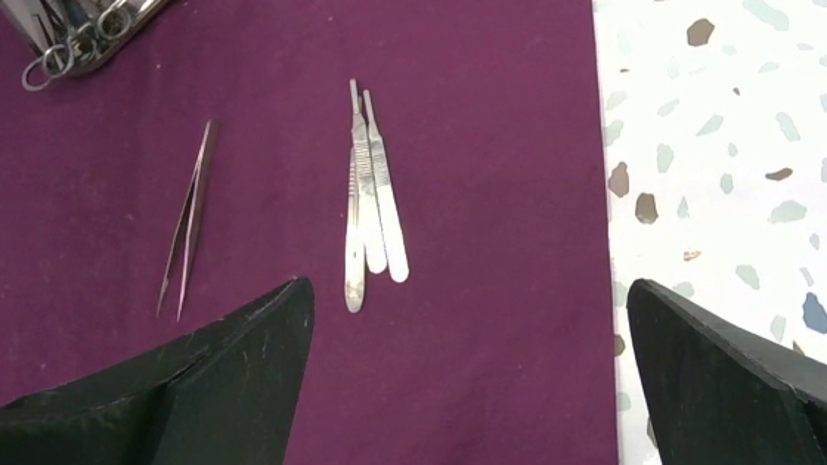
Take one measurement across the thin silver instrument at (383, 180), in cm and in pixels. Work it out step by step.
Physical span ~ 12.3 cm
Endpoints: (368, 90), (400, 280)
Apparent span = sqrt((400 - 368)**2 + (280 - 90)**2) = 193 px
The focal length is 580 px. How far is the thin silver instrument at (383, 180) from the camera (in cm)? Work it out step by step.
Distance = focal length * physical span / apparent span = 580 * 12.3 / 193 = 37.0 cm
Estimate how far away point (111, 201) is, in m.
0.391
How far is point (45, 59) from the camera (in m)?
0.408
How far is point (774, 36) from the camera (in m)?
0.331
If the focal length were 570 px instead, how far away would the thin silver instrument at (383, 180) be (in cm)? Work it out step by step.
Distance = focal length * physical span / apparent span = 570 * 12.3 / 193 = 36.3 cm
